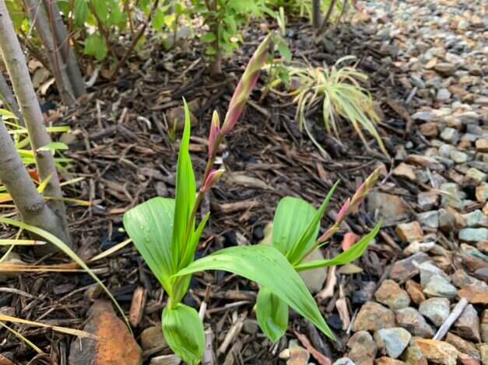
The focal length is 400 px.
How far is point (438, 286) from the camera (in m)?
0.482
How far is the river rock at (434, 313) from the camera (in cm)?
45.9
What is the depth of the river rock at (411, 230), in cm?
57.2
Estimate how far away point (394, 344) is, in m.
0.422
